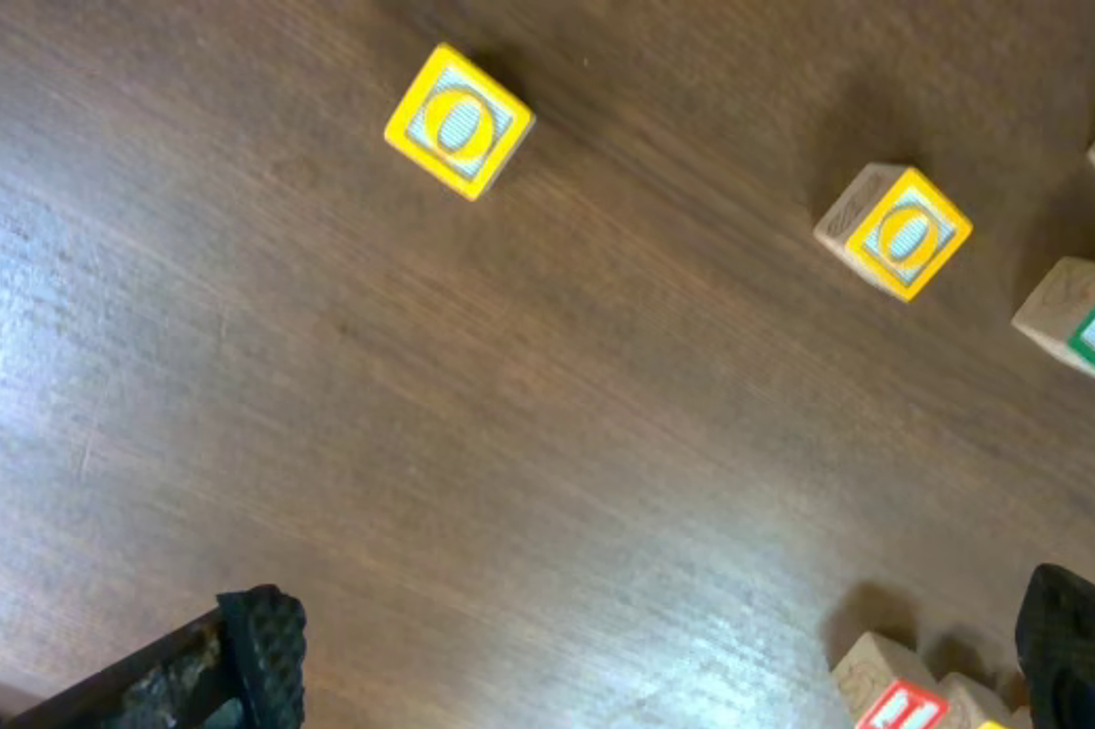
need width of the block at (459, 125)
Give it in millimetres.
My estimate is 32 mm.
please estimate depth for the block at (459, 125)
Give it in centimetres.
About 19.1 cm.
